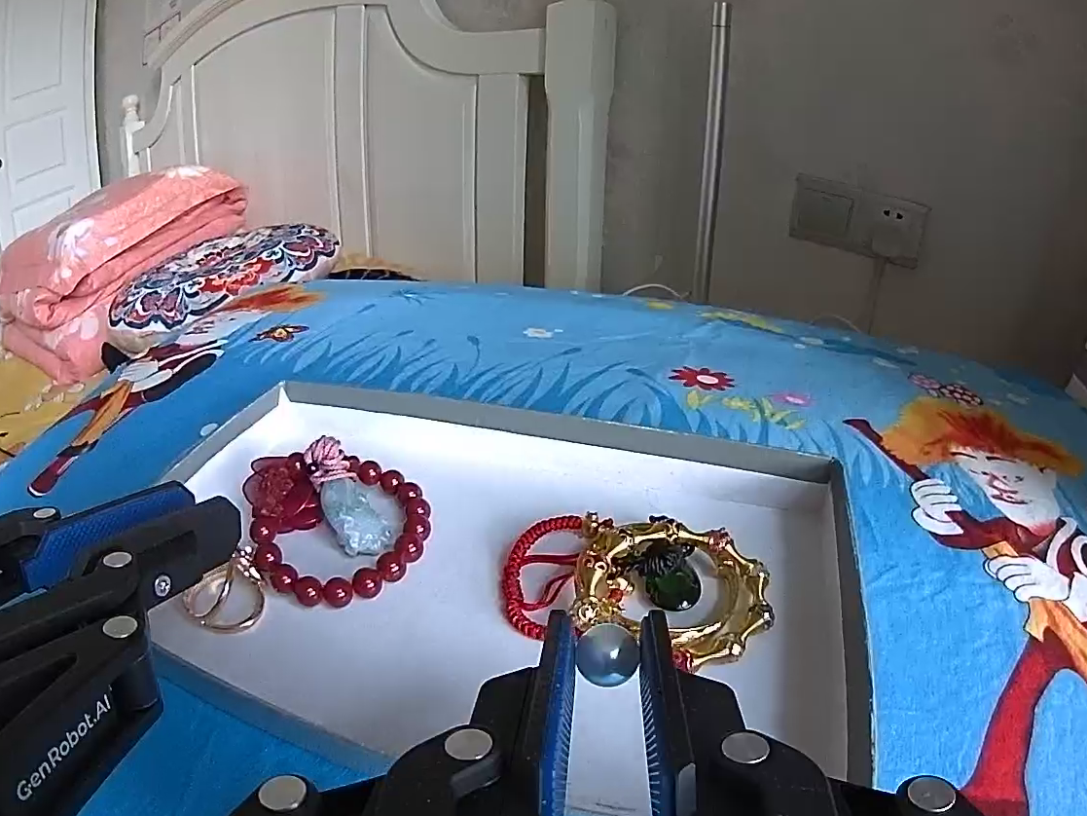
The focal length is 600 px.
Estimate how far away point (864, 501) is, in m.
0.281
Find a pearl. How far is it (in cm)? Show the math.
Pixel: (604, 651)
Edge pixels: (584, 632), (630, 678)
Size in pixels = sqrt((630 - 584)^2 + (678 - 632)^2) = 65 px
True size ≈ 1.4 cm
Depth = focal length * true size / size in pixels = 600 * 1.4 / 65 = 12.9 cm
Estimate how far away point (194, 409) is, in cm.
33.1
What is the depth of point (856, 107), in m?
0.591
